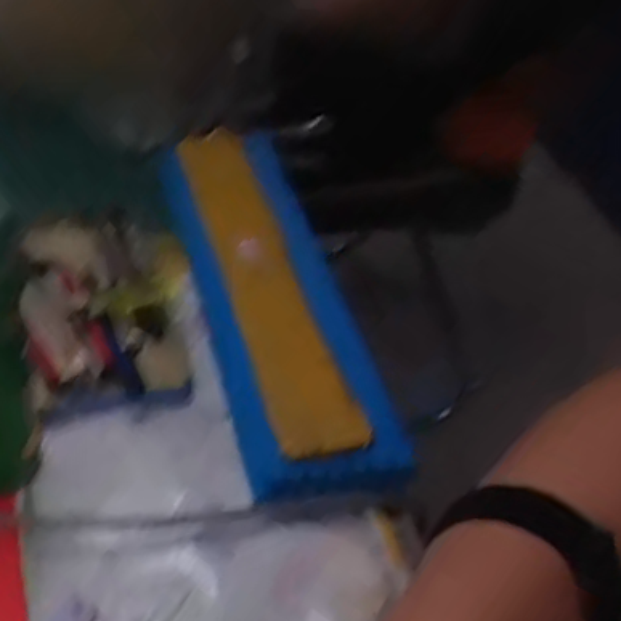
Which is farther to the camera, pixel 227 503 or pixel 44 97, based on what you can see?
pixel 44 97

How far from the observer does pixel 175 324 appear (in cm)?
55.4

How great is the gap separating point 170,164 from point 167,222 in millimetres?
48

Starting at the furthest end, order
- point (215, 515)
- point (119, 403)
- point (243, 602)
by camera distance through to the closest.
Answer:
point (119, 403) > point (215, 515) > point (243, 602)

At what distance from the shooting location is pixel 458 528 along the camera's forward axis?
346 mm

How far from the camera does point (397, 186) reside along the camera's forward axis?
1.175 metres

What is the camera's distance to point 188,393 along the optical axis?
510 mm

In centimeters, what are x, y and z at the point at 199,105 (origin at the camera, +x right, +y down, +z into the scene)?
(-8.2, -14.9, 68.5)

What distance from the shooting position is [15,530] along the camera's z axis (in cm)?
42.4

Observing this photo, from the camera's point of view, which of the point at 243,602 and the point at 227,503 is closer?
the point at 243,602

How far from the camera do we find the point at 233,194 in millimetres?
620

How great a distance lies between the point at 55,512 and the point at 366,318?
3.670ft

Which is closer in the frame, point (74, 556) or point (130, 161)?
point (74, 556)

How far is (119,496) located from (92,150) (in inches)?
13.63

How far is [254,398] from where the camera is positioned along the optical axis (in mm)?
480

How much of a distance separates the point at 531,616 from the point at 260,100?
1.719 ft

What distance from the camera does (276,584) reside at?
41.4 cm

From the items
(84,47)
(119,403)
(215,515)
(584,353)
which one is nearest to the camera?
(215,515)

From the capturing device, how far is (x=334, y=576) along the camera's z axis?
1.395 feet

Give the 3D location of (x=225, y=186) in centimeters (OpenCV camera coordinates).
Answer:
(-5.8, -8.2, 62.4)

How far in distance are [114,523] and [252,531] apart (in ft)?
0.221

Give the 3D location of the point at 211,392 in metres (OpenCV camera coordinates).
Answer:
(-0.055, 0.045, 0.504)

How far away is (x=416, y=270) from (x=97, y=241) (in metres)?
0.780
